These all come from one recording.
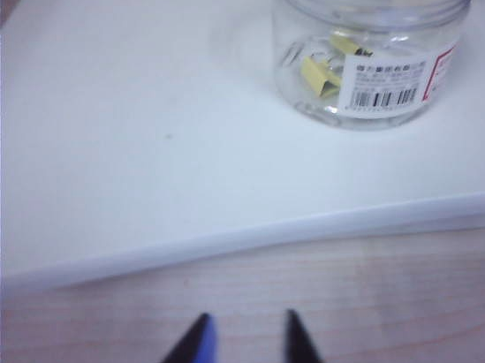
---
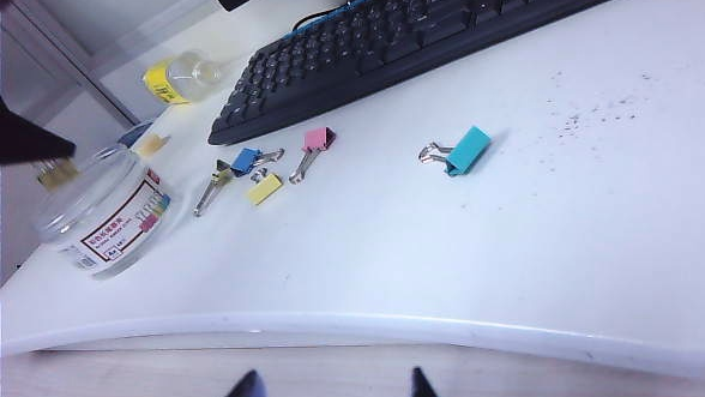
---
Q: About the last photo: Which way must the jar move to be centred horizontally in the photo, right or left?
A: right
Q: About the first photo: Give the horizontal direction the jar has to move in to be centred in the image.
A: left
